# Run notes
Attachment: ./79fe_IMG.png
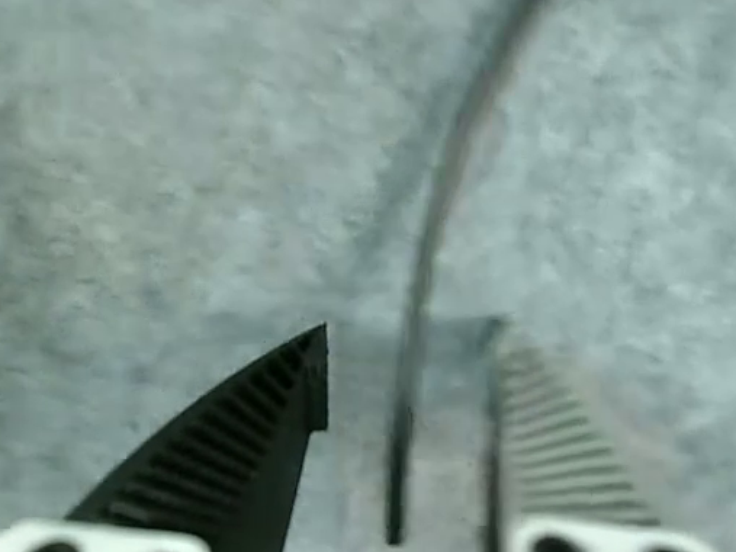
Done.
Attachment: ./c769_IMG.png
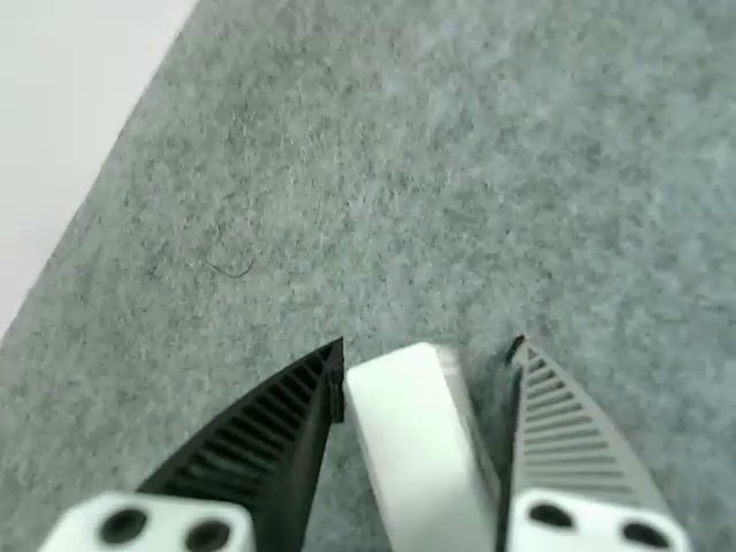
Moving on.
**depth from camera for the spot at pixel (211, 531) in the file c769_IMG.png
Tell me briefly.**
I'd estimate 0.073 m.

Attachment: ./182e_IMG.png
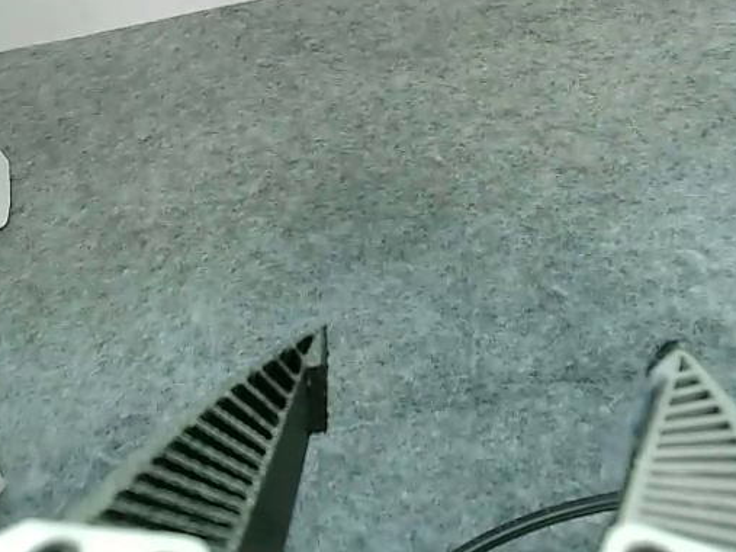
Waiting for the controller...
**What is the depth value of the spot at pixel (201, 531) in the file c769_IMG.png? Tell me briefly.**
Close to 0.072 m.

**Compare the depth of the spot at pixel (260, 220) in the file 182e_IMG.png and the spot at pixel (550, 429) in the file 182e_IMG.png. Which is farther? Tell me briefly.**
Looks like the spot at pixel (260, 220) in the file 182e_IMG.png.

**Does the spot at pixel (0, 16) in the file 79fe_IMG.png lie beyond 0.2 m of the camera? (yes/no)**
No.

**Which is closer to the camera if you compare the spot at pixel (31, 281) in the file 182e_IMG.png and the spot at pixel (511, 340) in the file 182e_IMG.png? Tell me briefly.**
That would be the spot at pixel (511, 340) in the file 182e_IMG.png.

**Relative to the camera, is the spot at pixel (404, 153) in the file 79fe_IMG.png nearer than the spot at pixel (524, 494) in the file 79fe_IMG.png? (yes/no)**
No.

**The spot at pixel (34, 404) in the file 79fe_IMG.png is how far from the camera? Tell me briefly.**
0.133 m from the camera.

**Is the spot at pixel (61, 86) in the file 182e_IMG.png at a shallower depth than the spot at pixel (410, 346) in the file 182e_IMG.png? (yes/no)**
No.

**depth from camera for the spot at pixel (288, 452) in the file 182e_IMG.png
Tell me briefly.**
Somewhere near 0.106 m.

